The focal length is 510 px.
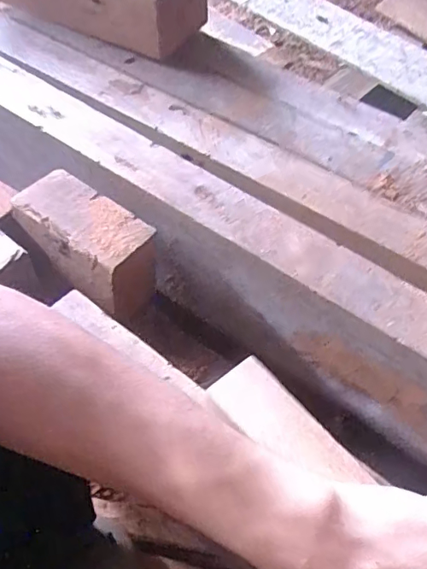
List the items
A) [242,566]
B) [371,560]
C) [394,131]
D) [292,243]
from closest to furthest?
[371,560], [292,243], [394,131], [242,566]

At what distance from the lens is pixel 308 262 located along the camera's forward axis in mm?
393

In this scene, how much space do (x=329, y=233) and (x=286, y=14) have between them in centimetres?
65.2

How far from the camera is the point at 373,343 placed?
0.376m

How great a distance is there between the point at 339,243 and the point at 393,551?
0.796ft

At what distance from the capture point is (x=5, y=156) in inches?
22.78

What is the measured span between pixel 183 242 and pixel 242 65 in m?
0.222

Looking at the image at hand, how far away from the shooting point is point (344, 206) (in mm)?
427

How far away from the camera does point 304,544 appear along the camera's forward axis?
219 mm

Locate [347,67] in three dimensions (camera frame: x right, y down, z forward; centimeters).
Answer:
(20.6, -33.2, 81.1)

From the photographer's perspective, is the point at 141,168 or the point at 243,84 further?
the point at 243,84

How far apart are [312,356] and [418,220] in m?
0.142

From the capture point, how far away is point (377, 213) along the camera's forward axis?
1.390ft

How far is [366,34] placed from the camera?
87.3 cm

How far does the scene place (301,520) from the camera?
0.728ft

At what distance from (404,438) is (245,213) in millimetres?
238

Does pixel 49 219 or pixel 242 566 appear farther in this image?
pixel 242 566

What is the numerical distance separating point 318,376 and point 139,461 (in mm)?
259

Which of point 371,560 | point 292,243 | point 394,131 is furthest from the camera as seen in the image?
point 394,131

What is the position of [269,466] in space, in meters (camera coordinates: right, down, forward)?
(0.027, 0.087, 0.238)

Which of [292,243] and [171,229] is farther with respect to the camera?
[171,229]

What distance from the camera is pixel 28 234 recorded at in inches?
17.58

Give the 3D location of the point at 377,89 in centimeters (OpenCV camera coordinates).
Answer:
(24.8, -29.2, 79.1)
